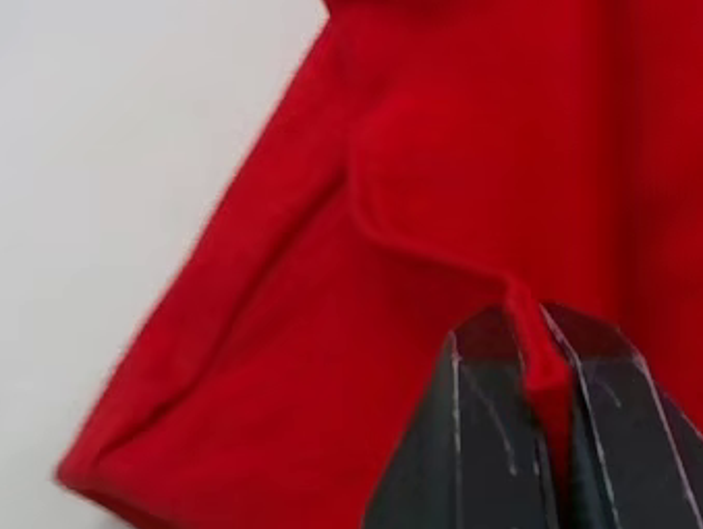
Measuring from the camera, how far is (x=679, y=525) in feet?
0.191

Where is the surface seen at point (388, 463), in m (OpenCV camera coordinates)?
(0.003, 0.016, 0.068)

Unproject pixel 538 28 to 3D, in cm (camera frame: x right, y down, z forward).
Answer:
(2.9, -3.7, 12.4)

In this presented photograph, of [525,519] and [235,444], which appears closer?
[525,519]

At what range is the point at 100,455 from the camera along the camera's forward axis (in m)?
0.129

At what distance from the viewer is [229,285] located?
134 mm

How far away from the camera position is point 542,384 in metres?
0.068

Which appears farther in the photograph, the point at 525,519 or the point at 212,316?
the point at 212,316

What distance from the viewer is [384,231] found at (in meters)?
0.114

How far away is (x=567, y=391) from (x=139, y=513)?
8.6 centimetres

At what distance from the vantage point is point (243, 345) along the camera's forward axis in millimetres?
130

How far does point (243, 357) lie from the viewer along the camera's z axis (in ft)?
0.424

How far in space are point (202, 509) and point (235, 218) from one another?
0.158 feet

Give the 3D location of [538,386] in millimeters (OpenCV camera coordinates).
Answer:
(16, 10, 68)

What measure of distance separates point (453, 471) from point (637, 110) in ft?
0.258

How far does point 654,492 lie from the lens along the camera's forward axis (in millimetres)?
60

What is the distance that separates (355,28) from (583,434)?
91 millimetres

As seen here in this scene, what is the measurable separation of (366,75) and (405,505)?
8.5cm

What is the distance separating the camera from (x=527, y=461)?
6.2cm

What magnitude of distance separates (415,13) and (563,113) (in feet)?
0.113

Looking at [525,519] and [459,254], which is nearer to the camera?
[525,519]
